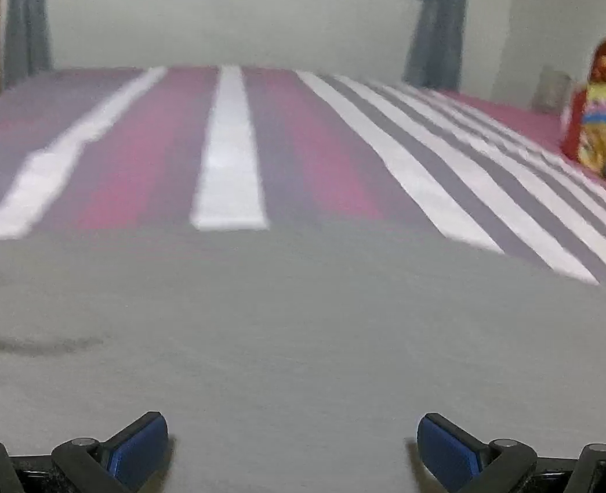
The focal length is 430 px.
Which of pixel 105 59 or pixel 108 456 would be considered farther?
pixel 105 59

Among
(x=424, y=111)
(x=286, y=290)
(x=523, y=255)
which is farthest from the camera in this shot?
(x=424, y=111)

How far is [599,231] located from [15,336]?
61.6 centimetres

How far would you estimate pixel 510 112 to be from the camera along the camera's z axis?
123.9 cm

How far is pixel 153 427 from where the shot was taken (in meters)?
0.120

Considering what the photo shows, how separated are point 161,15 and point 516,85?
1697 mm

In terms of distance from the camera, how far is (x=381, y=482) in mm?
147

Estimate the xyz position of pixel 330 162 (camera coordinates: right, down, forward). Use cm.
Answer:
(3.1, -9.7, 49.4)

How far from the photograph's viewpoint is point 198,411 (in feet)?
0.570

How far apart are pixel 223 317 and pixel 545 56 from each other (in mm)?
2089

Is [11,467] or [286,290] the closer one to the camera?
[11,467]

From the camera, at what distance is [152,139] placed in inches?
20.19

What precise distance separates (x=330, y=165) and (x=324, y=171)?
24 mm

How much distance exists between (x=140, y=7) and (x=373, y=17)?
103.7 cm

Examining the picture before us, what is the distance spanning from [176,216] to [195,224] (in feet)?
0.077

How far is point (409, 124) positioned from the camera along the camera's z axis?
74.8cm

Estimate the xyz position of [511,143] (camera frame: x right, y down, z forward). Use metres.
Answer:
(0.421, -0.223, 0.800)

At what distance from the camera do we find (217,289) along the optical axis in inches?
9.89

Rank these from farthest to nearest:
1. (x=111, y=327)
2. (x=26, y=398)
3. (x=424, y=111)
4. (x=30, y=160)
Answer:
(x=424, y=111) → (x=30, y=160) → (x=111, y=327) → (x=26, y=398)

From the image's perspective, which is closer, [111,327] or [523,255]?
[111,327]

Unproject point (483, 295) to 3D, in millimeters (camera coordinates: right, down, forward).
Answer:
(127, 31, 287)

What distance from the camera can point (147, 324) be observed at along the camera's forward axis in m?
0.216

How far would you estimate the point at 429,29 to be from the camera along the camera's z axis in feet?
5.964
